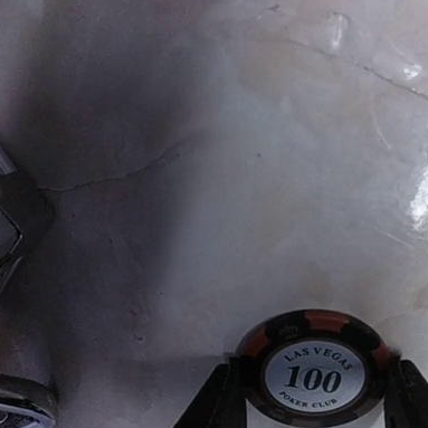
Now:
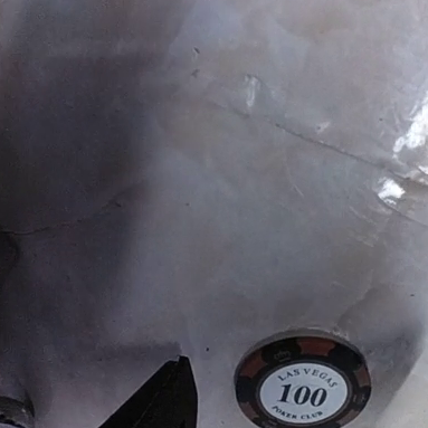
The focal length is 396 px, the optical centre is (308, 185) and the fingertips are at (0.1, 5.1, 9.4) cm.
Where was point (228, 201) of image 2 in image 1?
[305, 152]
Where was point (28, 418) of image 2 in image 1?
[52, 404]
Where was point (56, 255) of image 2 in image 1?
[97, 214]
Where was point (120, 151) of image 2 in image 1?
[183, 93]
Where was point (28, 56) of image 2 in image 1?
out of view
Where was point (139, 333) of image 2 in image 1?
[189, 307]
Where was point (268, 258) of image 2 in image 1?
[347, 220]
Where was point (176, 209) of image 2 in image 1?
[245, 160]
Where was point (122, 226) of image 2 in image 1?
[179, 180]
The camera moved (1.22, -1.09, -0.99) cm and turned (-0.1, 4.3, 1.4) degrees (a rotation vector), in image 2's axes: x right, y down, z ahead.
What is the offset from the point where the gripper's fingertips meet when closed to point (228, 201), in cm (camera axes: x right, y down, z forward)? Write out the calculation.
In image 1: (305, 152)
Lens distortion: small
With the camera's turn undone = (305, 152) rotated by (0.1, -4.3, -1.4) degrees = (274, 152)
Shift in y = 152 - 201 = -49 px
Pixels from centre = 152 - 185 = -33 px
Depth = (focal length · move down - pixels from centre · move ahead) / shift = (396 · (-1.09) - (-33) · (-0.99)) / (-49) = (-431.64 - 32.67) / (-49) = -464.31 / (-49) = 9.5 cm
Right of the camera = (x - centre x) · depth / focal length = (228 - 308) · 9.5 / 396 = -1.9 cm
Down from the camera = (y - centre y) · depth / focal length = (201 - 185) · 9.5 / 396 = 0.4 cm
From the fingertips = (right, down, depth) - fingertips = (-1.9, 0.4, 9.5) - (0.1, 5.1, 9.4) = (-2.0, -4.7, 0.1) cm
Between the fingers? no
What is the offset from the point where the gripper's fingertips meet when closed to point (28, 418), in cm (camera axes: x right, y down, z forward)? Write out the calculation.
In image 1: (52, 404)
Lens distortion: too large to triangulate
Estimated depth ≈ 9.7 cm
Right of the camera ≈ -9.9 cm
Down from the camera ≈ 8.2 cm
From the fingertips = (right, down, depth) - fingertips = (-9.9, 8.2, 9.7) - (0.1, 5.1, 9.4) = (-10.0, 3.1, 0.3) cm
Between the fingers? no
